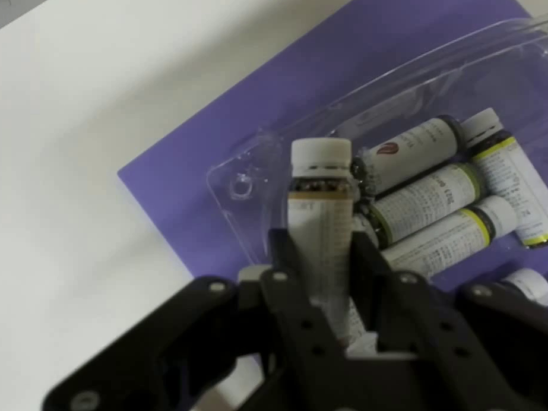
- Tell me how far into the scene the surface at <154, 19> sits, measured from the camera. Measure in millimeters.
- In this image, the depth of the surface at <154, 19> is roughly 268 mm.
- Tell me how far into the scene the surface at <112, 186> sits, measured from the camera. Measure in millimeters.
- Seen from the camera, the surface at <112, 186> lies at a depth of 249 mm.
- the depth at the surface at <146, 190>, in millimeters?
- The surface at <146, 190> has a depth from the camera of 250 mm.
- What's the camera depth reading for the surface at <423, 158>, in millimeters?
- The depth of the surface at <423, 158> is 242 mm.
